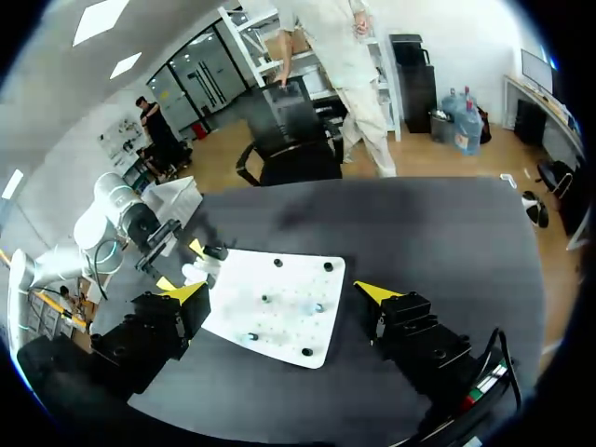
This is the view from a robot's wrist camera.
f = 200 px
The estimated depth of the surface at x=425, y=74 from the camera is 102 centimeters.
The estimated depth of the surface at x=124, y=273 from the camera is 49 centimeters.
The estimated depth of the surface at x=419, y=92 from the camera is 118 centimeters.
